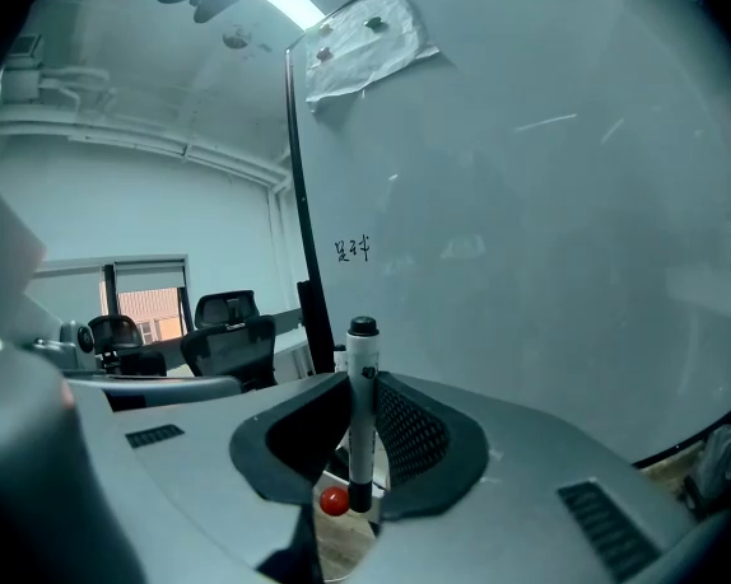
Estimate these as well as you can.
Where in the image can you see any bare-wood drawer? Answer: not in this picture
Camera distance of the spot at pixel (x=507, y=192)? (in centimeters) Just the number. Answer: 13.0
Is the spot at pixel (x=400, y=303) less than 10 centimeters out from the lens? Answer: no
